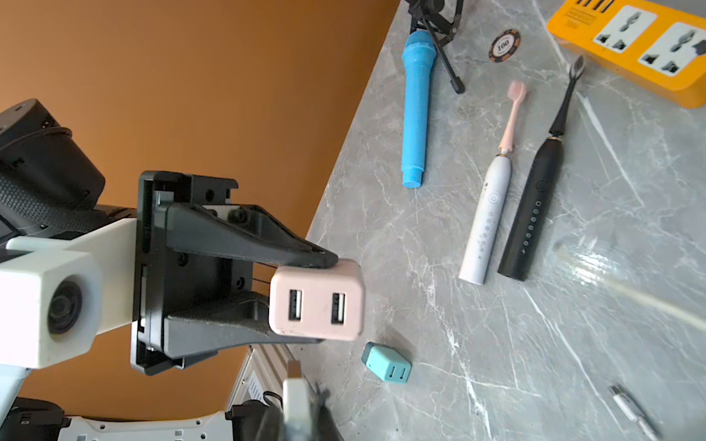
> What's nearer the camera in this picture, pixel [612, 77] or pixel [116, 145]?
pixel [612, 77]
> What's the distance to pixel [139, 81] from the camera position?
about 57.2 centimeters
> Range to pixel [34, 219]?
about 18.9 centimeters
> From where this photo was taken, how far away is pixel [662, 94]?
about 35.4 centimeters
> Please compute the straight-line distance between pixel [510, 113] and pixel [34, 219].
about 45.7 centimeters
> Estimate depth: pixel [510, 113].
about 45.1 centimeters
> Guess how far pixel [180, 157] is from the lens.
about 63.8 centimeters
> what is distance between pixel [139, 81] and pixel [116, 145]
about 10.8 centimeters
